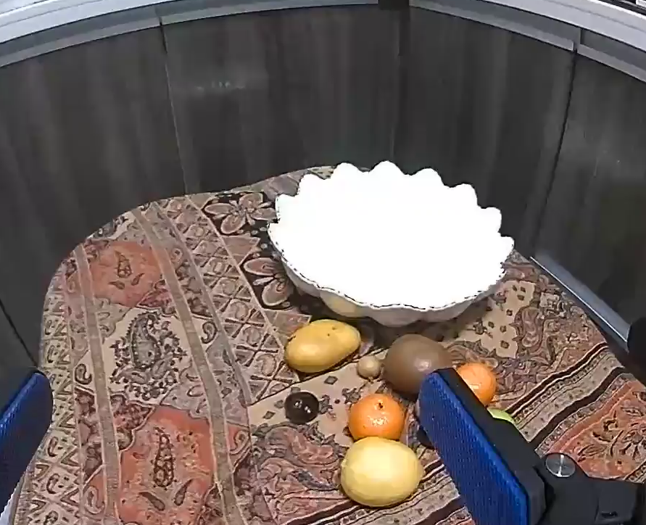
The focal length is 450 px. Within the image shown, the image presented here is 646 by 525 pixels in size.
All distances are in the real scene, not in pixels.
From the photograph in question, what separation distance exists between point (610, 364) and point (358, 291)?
0.309m

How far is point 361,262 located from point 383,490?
0.987 ft

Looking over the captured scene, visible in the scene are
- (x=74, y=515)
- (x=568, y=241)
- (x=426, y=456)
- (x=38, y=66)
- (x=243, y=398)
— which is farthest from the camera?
(x=568, y=241)

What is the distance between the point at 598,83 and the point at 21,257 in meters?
0.928

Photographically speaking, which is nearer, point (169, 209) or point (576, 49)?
point (576, 49)

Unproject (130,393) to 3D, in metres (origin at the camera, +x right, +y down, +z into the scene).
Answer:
(-0.179, 0.128, 0.384)

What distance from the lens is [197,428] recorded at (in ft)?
1.189

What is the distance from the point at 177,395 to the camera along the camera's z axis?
38.8 cm

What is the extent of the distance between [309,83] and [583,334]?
0.590 metres

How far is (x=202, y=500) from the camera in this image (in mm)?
310

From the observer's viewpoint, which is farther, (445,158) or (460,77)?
(445,158)

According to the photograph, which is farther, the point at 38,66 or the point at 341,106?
the point at 341,106

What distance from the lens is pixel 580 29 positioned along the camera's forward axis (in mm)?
456

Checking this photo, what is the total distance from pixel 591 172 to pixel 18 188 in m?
0.853

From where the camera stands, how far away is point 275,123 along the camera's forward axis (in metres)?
0.757

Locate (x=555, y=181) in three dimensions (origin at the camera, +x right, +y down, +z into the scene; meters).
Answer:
(0.350, -0.112, 0.591)

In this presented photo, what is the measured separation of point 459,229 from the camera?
566 millimetres

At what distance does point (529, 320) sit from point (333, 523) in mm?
314

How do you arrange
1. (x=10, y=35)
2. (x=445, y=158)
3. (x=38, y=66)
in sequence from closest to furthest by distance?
(x=10, y=35) < (x=38, y=66) < (x=445, y=158)

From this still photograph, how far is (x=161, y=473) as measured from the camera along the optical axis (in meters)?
0.321

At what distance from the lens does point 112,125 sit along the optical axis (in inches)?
23.91

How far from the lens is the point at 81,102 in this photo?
1.840ft

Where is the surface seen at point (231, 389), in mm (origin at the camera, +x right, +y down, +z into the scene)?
(-83, 120, 402)
